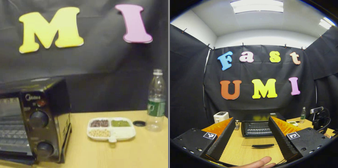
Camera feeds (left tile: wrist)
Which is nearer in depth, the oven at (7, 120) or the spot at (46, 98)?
spot at (46, 98)
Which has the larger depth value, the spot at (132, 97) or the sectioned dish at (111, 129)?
spot at (132, 97)
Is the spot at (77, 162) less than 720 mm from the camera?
yes
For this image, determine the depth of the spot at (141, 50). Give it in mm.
746
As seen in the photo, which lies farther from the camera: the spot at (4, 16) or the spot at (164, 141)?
spot at (4, 16)
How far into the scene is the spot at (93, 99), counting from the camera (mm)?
768
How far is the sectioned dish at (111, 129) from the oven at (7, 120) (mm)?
374
